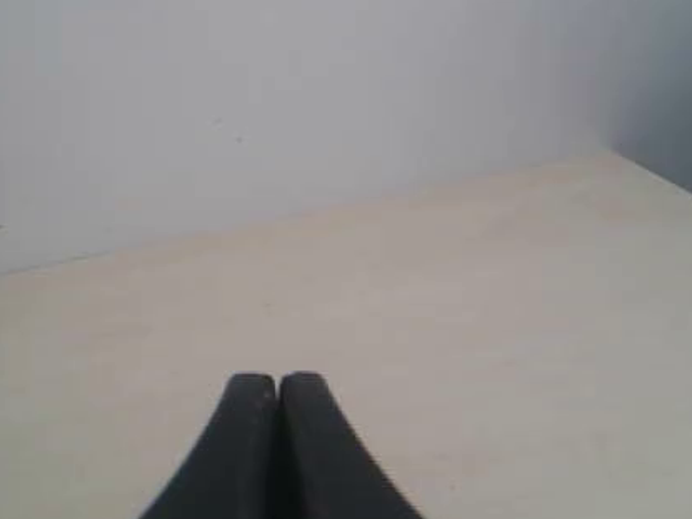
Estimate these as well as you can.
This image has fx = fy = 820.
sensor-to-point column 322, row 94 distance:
651 millimetres
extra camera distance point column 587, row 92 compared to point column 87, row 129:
118 millimetres
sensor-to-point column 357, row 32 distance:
633 millimetres
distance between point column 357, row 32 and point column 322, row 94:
55 millimetres
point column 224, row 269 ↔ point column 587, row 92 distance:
351 millimetres
